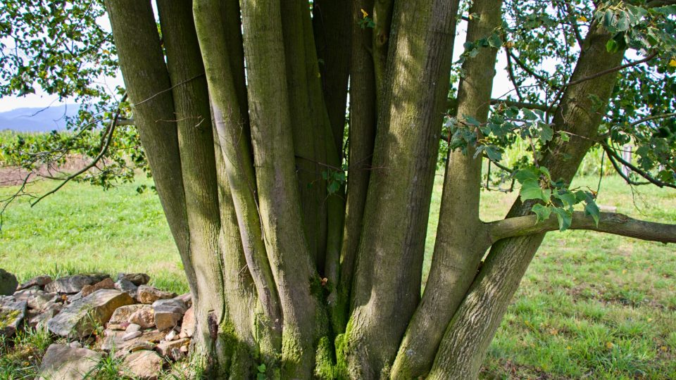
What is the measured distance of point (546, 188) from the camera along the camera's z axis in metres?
1.90

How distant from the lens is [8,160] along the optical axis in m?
4.52

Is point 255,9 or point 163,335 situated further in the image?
point 163,335

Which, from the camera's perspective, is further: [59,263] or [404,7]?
[59,263]

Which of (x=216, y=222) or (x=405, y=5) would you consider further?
(x=216, y=222)

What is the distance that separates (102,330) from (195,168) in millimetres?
1899

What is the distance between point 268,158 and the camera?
8.95ft

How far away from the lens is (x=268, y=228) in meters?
2.84

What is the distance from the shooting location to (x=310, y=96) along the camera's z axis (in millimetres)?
3070

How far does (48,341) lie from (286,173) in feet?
8.70

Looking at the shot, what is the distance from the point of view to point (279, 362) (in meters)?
3.08

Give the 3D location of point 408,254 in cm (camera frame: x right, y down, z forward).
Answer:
(41, 38, 293)

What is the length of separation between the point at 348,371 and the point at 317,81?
1797mm

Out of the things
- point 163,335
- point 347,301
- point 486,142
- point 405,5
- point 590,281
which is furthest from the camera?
point 590,281

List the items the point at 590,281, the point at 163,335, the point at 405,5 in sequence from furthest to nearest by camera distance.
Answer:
the point at 590,281
the point at 163,335
the point at 405,5

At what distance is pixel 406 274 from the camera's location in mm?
2969

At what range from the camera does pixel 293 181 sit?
287 centimetres

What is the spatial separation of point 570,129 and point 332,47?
63.3 inches

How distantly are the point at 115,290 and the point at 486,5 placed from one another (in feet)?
13.0

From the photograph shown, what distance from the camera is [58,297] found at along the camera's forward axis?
4785 mm

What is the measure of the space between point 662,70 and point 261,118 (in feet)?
7.00

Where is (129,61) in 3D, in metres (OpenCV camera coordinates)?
(-1.26, -0.78, 2.98)

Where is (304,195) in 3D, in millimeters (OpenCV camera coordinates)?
(-218, 39, 3223)
